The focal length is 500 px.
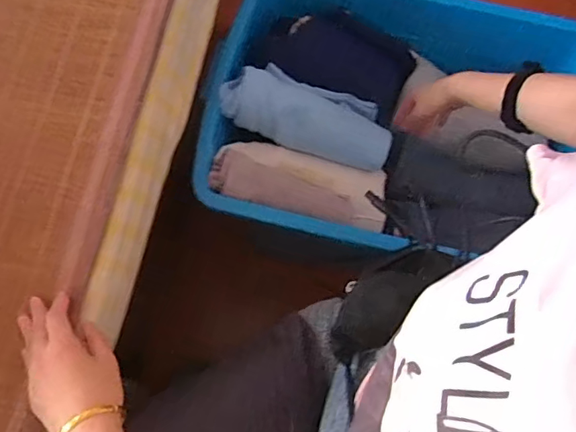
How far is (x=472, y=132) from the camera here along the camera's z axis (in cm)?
84.8

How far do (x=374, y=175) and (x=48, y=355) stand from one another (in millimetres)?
533

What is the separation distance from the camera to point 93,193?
1.814 ft

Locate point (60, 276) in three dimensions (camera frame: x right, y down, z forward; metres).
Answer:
(-0.231, 0.062, 0.514)

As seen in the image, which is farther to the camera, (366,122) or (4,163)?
(366,122)

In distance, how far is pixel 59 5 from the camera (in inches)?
24.29

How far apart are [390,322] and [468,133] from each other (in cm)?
47.1

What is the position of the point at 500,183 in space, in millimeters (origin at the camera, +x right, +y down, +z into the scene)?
(364, -56, 864)

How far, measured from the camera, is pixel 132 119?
574 mm

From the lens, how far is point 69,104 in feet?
1.887

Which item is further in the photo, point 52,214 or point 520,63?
point 520,63

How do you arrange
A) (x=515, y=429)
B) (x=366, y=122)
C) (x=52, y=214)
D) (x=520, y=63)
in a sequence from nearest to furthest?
(x=515, y=429)
(x=52, y=214)
(x=366, y=122)
(x=520, y=63)

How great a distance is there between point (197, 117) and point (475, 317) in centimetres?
56.3

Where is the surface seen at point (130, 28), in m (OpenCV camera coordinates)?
(-0.187, -0.223, 0.600)

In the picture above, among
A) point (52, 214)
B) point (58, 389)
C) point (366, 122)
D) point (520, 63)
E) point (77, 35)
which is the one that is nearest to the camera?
point (58, 389)

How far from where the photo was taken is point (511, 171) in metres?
0.873

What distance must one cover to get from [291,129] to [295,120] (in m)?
0.015

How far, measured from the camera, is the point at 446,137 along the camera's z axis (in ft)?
2.821

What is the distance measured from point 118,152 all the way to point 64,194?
0.074m

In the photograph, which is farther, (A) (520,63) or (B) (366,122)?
(A) (520,63)

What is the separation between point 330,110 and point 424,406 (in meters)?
0.568

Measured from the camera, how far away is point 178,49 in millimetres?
624

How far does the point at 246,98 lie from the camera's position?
28.54 inches
